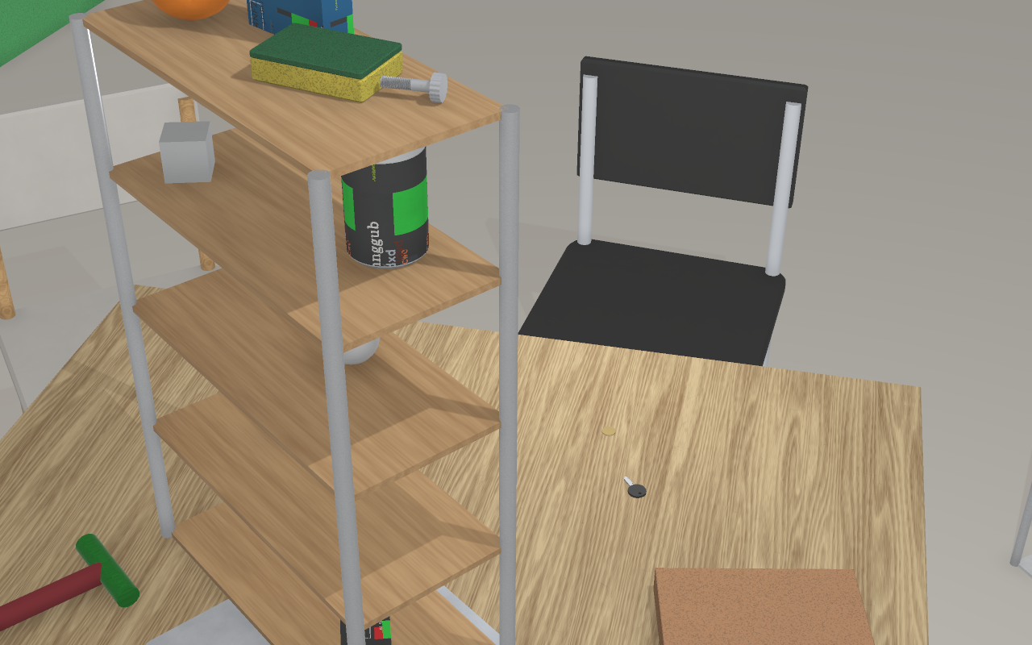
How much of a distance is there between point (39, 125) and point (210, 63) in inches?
53.09

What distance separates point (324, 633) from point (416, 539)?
192 mm

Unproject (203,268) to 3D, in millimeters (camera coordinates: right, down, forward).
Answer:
(-606, -106, 2713)

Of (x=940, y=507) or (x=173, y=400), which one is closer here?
(x=173, y=400)

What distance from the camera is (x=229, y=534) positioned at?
163.8 cm

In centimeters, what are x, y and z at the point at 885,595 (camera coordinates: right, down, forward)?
(41.6, 30.7, 157.2)

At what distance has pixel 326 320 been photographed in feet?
3.605

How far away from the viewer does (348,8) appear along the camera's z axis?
48.15 inches

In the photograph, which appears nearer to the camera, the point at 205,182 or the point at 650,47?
the point at 205,182

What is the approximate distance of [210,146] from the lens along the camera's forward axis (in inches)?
54.02

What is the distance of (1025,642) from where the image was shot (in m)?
2.538

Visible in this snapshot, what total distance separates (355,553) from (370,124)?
0.386m

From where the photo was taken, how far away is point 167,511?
1622 mm

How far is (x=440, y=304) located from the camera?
1.183 meters

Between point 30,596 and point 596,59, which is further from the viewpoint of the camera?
point 596,59

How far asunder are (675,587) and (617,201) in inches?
97.01

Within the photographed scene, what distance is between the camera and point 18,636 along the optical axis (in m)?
1.512

